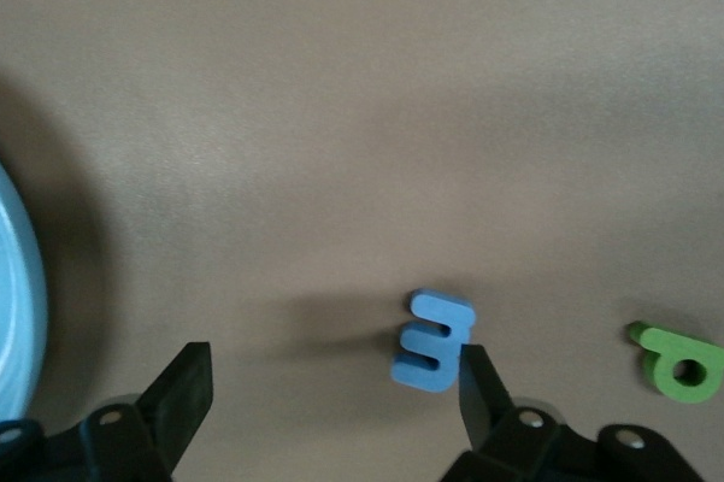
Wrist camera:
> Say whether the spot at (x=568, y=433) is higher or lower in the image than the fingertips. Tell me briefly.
In the image, the spot at (x=568, y=433) appears lower than the fingertips.
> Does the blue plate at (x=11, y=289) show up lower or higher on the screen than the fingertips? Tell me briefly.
In the image, the blue plate at (x=11, y=289) appears higher than the fingertips.
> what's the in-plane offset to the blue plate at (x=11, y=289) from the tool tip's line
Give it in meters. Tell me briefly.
Correction is 0.119m to the left and 0.028m up.
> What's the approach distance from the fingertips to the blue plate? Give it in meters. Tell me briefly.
0.008m in the pointing direction.
